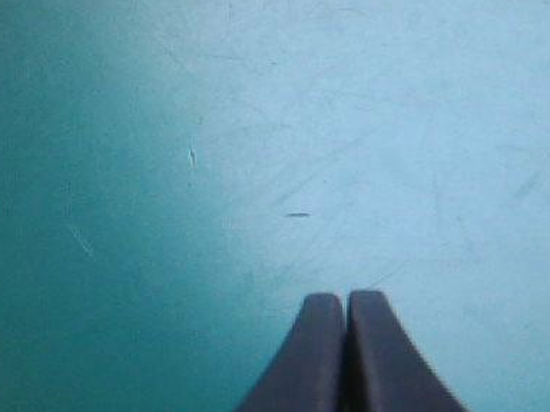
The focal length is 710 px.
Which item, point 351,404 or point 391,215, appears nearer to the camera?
point 351,404

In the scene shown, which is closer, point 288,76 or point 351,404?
point 351,404

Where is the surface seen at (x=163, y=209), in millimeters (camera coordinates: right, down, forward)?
(-46, 1, 301)

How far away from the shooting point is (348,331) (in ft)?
0.334

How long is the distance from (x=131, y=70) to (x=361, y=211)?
0.117m

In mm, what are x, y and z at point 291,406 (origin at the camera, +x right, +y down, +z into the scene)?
(2, 23, 83)

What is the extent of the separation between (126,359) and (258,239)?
0.069 metres

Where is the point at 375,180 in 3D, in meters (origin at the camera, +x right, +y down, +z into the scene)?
(0.044, -0.011, 0.303)

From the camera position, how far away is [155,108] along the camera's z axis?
30.8 centimetres

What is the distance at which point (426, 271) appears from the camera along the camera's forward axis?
296mm

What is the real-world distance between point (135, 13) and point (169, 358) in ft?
0.488

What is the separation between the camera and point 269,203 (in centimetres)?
30.1

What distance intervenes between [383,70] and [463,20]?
0.151 feet

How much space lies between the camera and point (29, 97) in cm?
30.8

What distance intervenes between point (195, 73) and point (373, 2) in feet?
0.287

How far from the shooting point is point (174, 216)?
30.0cm

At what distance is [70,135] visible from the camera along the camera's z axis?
306 mm

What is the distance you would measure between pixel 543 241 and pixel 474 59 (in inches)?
3.44

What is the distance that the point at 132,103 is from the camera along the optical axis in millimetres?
308

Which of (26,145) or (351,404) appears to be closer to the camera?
(351,404)

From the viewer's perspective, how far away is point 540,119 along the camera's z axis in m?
0.309
